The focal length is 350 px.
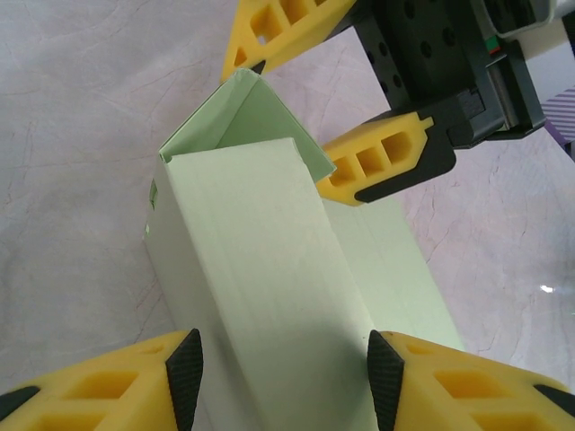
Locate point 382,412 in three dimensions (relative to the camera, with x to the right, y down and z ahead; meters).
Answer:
(0.023, 0.045, 0.080)

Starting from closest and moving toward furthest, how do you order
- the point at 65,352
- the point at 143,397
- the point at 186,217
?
the point at 143,397
the point at 186,217
the point at 65,352

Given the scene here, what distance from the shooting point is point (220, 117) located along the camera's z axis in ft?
0.372

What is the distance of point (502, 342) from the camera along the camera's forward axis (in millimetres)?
298

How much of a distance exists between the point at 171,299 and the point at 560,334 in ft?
1.278

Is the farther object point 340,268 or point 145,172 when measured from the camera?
point 145,172

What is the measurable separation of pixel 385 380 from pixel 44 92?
199 millimetres

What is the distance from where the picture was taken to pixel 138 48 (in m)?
0.210

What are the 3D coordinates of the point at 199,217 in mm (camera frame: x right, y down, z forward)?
(-20, 0, 86)

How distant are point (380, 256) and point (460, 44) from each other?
0.539ft

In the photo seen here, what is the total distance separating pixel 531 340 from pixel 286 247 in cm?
33.8

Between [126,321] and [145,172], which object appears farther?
[145,172]

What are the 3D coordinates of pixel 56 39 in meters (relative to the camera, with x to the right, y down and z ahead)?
(-0.121, -0.095, 0.187)

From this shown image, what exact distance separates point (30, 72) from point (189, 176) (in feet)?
0.485

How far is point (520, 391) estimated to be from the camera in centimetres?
5.9

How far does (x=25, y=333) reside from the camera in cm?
14.1

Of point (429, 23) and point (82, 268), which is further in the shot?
point (82, 268)

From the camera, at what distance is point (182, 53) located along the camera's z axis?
0.742 feet

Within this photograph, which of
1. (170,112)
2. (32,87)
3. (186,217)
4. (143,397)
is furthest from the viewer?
(170,112)

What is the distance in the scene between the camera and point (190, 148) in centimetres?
11.0

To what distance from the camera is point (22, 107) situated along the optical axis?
0.551 feet

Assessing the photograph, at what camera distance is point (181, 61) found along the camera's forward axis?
22.4 centimetres

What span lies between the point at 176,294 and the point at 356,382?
73mm
